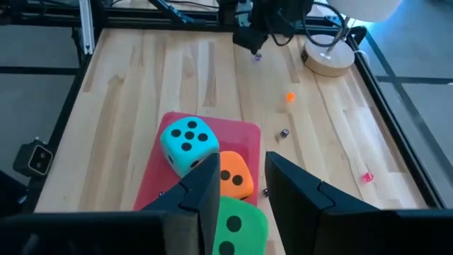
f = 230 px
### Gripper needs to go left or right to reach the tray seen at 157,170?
left

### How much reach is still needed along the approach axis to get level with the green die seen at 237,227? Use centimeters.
9.9

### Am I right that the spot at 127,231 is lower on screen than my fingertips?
yes

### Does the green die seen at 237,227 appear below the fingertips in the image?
yes

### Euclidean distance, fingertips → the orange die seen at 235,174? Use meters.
0.263

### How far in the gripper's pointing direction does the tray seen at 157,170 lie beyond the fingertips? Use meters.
0.287

